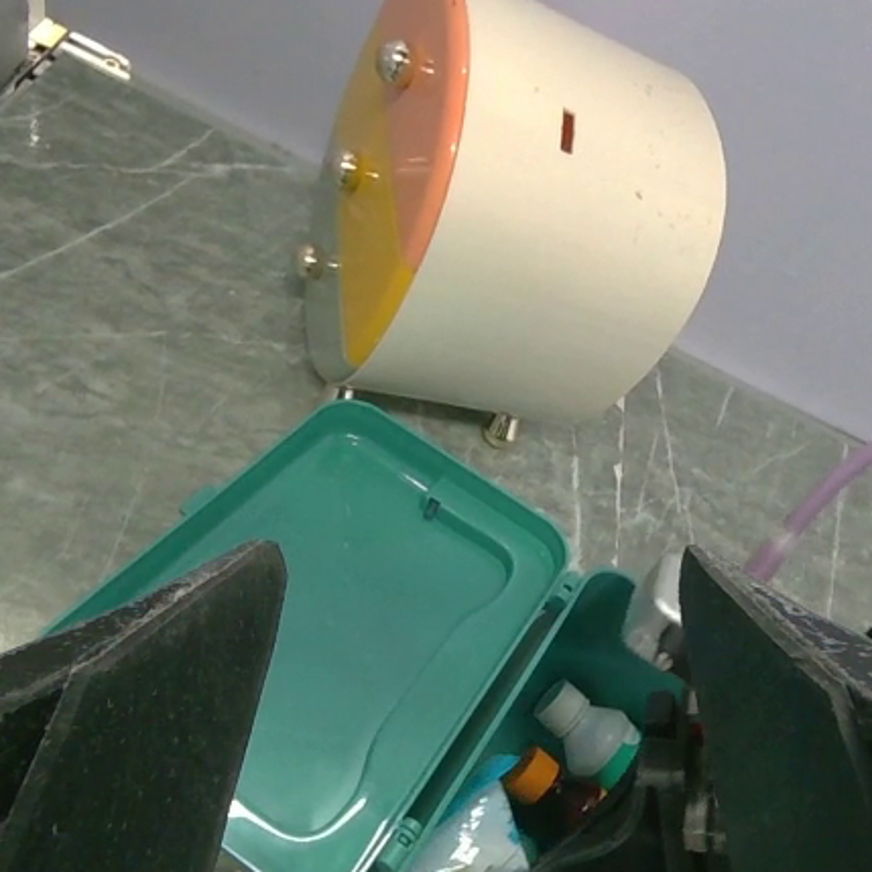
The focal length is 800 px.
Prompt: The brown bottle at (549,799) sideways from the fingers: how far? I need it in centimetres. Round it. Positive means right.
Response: 2

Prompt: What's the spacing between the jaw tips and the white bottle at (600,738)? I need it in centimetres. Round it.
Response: 34

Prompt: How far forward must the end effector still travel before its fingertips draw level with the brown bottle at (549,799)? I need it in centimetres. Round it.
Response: 6

